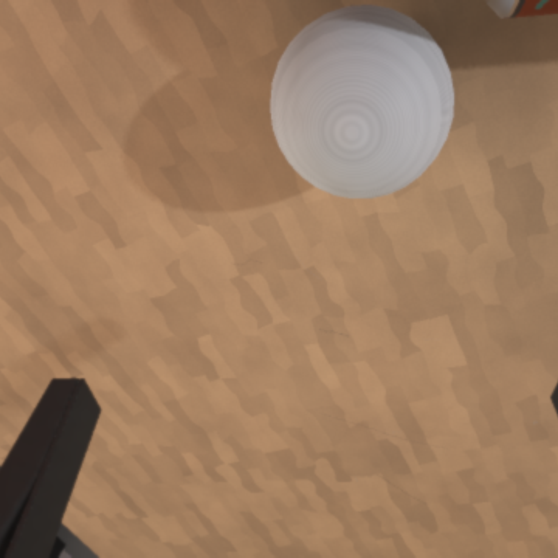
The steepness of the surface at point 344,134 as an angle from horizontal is 6°.
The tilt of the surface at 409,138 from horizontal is 35°.
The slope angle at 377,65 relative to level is 37°.
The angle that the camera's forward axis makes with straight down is 35°.
